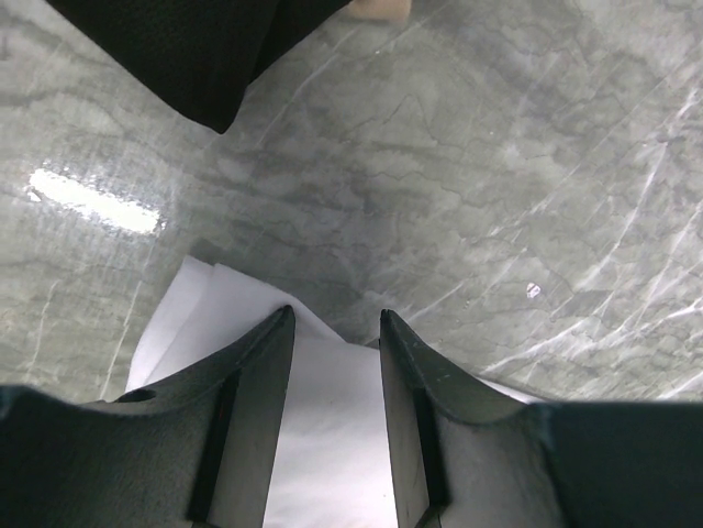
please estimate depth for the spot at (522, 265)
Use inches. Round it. Close to 7 in.
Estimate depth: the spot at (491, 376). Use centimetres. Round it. The spot at (491, 376) sits about 19 cm away.
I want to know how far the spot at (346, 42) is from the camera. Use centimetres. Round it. 12 cm, roughly.
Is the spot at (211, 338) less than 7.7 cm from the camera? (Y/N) N
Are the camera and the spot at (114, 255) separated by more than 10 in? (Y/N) N
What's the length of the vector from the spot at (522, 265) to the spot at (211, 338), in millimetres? About 120 mm apart.
